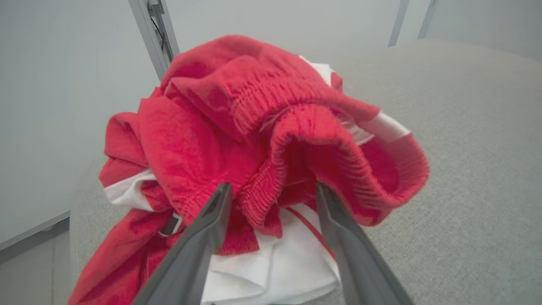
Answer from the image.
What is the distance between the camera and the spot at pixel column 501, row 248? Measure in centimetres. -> 14.2 cm.
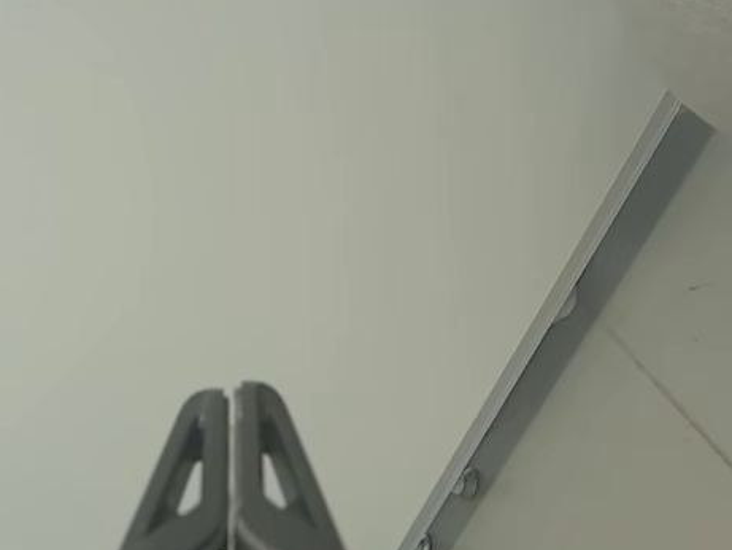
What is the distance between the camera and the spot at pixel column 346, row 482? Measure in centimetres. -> 85.5 cm.
